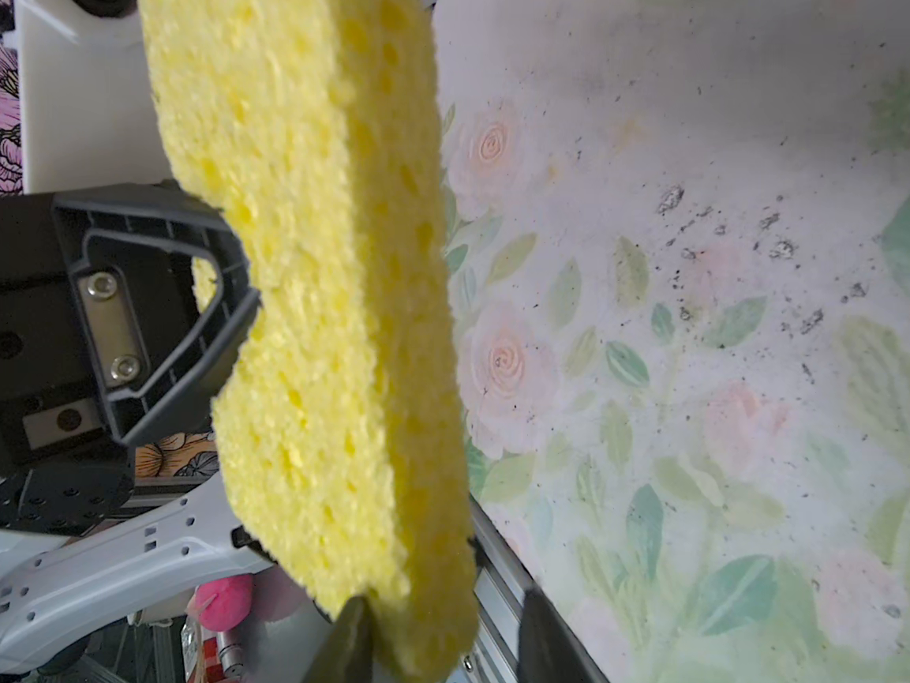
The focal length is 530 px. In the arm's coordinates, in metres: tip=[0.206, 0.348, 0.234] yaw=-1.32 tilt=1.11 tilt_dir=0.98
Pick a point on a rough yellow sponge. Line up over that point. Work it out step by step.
Rough yellow sponge: pixel (286, 25)
Spot straight below the gripper: (436, 623)
Error right in the image ≈ 0.024 m (as if seen from straight overhead; perspective puts the point's pixel left of the landing spot)
Error up in the image ≈ 0.080 m
Image right, in the arm's axes = (cos(yaw), sin(yaw)) = (cos(-1.32), sin(-1.32)) = (0.248, -0.969)
Image up, in the arm's axes = (-sin(yaw), cos(yaw)) = (0.969, 0.248)
Move = error right × image right + error up × image up = 0.024 × (0.248, -0.969) + 0.080 × (0.969, 0.248) = (0.083, -0.003) m
New position = tip + move = (0.206, 0.348) + (0.083, -0.003) = (0.289, 0.345) m
Distance to move = √(0.083² + (-0.003)²) = 0.083 m
Lined up to begin with (within 0.02 m)? 0.083 ≥ 0.02, so no
